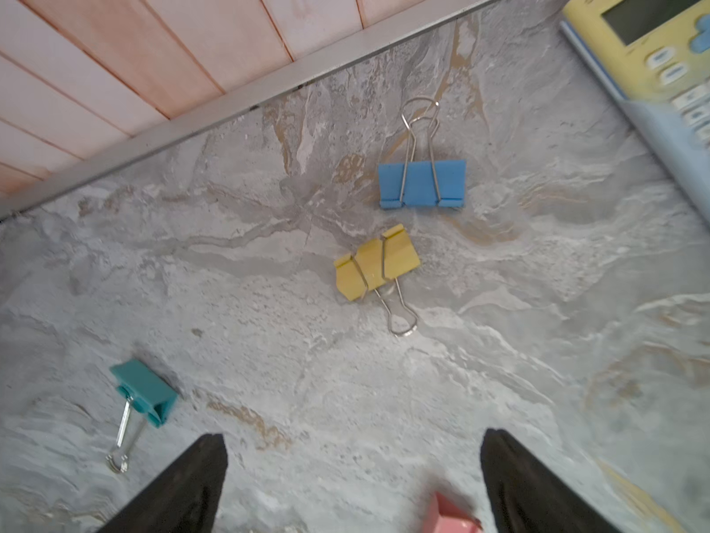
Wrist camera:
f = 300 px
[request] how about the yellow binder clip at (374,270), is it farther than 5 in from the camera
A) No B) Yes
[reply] B
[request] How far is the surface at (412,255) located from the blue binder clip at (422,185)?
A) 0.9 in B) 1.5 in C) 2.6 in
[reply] B
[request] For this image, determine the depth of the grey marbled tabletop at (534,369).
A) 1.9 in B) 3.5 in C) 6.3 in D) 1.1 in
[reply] C
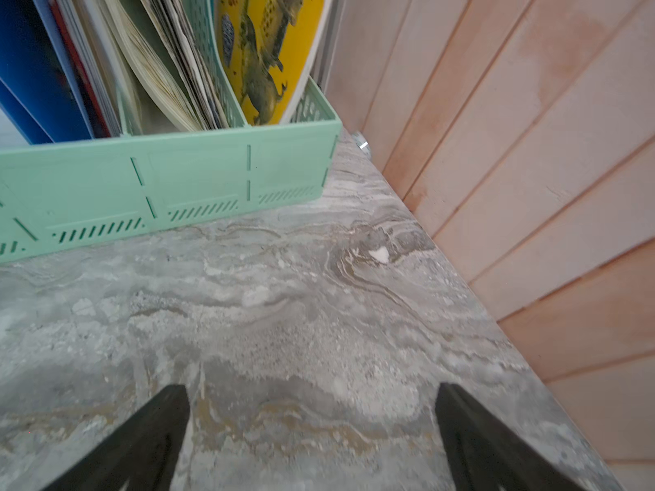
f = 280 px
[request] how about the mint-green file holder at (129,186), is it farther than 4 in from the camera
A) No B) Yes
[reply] B
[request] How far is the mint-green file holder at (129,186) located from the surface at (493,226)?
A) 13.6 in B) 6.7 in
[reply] A
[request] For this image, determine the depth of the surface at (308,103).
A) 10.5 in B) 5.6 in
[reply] A
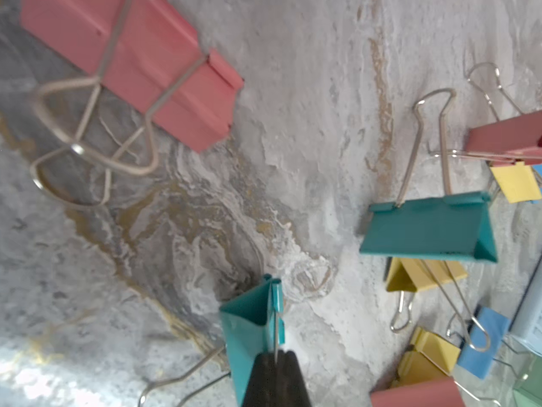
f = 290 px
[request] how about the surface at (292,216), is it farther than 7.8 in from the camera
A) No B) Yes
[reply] A
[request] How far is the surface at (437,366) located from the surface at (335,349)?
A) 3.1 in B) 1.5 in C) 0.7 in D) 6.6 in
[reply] A
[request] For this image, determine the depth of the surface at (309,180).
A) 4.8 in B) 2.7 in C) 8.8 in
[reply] A
